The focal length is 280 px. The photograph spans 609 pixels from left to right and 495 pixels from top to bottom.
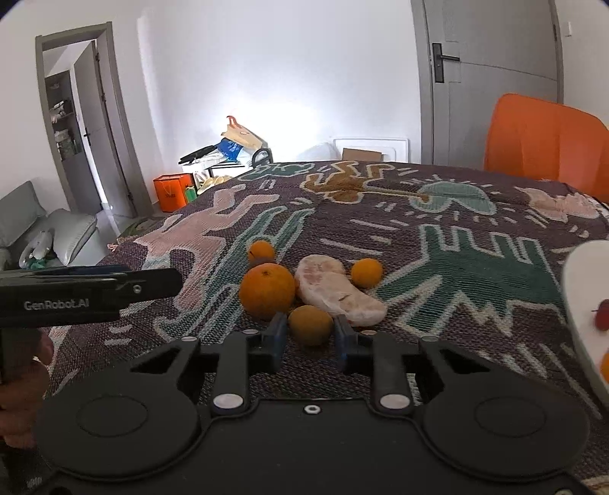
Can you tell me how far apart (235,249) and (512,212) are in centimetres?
33.1

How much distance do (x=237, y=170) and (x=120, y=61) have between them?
1704 mm

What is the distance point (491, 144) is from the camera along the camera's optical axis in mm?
529

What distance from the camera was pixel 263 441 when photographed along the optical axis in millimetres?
45

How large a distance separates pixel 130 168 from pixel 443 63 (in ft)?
8.832

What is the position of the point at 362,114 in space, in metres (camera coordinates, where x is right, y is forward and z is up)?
(0.294, 1.537, 0.812)

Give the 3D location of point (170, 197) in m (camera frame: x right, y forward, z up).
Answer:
(-1.279, 2.309, 0.488)

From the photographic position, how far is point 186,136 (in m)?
2.112

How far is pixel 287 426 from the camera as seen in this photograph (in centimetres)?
5.0

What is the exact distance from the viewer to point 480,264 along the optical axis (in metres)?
0.219

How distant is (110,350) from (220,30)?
7.102 feet

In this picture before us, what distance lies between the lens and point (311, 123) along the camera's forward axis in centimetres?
168.7

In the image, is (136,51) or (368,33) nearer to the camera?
(368,33)

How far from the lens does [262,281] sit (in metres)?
0.195

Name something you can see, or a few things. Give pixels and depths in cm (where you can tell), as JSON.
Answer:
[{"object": "yellow-brown round fruit", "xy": [310, 324]}, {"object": "patterned blanket", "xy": [438, 267], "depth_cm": 22.7}, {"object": "orange chair", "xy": [548, 141]}]

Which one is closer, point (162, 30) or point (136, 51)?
point (162, 30)

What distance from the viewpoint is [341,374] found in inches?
6.26
